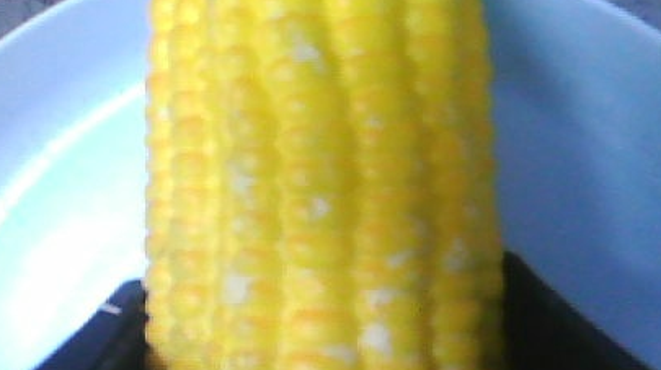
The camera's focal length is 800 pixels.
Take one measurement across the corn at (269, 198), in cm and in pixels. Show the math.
True size ≈ 4.5 cm
Edges: (147, 198), (493, 198)
Size in pixels = 493 − 147 = 346 px
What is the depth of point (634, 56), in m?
0.131
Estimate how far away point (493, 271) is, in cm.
10.1
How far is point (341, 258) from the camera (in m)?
0.091
